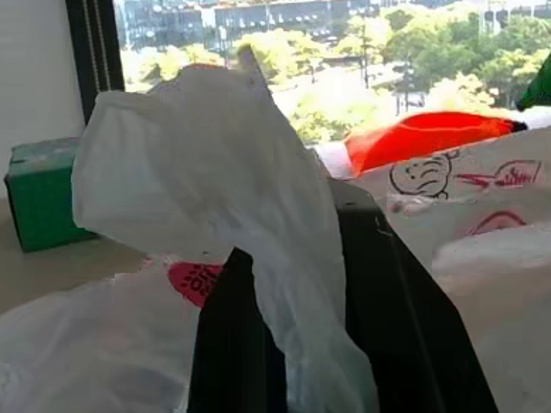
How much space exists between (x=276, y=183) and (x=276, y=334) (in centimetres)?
1.9

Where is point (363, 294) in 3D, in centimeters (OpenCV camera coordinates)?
(1.0, 1.0, 6.8)

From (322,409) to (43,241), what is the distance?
396mm

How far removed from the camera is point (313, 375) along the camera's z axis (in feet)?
0.210

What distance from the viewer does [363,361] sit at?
0.207 ft

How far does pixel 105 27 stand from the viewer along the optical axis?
0.719m

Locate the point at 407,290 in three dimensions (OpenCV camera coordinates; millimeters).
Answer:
(16, 10, 69)

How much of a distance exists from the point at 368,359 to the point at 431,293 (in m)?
0.013

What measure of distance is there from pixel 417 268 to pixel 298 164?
2.0 cm

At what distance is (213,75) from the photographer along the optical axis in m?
0.082

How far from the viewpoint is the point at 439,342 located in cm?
6.5

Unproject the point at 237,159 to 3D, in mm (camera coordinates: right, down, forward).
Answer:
(-5, -6, 75)

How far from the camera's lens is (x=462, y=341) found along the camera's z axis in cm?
6.6

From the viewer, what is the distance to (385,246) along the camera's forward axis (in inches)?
2.95

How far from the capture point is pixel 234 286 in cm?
7.2

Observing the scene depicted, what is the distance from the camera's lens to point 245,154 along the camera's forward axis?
75mm
